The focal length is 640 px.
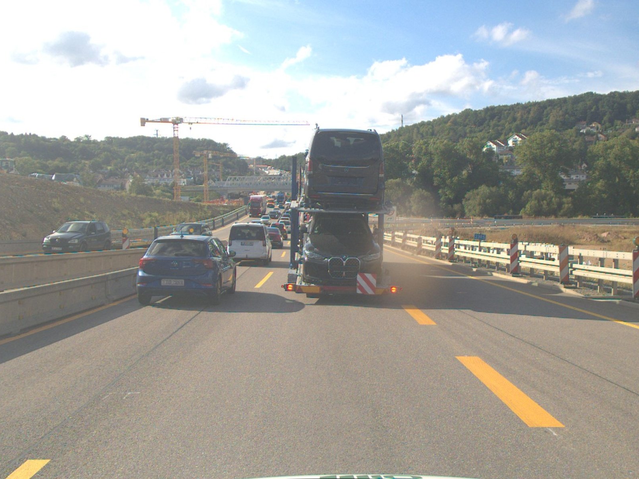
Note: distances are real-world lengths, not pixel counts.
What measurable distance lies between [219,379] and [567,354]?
15.1ft

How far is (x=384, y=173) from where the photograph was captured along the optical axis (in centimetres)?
1743

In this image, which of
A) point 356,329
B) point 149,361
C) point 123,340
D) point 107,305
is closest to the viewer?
point 149,361

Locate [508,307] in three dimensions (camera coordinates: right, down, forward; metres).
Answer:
(4.11, 1.41, 13.94)

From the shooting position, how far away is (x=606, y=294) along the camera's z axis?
17049mm

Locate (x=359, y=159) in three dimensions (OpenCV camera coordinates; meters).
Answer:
(0.89, -1.71, 14.45)

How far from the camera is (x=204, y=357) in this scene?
8.07 meters

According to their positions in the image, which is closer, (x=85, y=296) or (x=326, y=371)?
(x=326, y=371)

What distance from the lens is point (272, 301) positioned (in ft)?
48.3

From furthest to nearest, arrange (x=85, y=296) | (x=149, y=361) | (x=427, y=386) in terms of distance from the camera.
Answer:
(x=85, y=296)
(x=149, y=361)
(x=427, y=386)

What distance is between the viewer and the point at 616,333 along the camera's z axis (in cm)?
1046

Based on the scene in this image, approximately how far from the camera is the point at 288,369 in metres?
7.38

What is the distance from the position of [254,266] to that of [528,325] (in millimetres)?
18025

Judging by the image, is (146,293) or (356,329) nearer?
(356,329)

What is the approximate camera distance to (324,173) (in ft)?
47.5

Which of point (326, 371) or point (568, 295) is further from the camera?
point (568, 295)

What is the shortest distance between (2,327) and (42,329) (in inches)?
31.2

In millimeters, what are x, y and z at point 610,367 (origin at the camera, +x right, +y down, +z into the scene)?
(3462, 1459, 7593)

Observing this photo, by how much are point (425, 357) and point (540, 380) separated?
5.58ft

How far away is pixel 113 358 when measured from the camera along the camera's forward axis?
7.96 meters

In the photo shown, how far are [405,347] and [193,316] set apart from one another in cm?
521

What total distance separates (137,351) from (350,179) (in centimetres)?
732

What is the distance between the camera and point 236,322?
11.2m
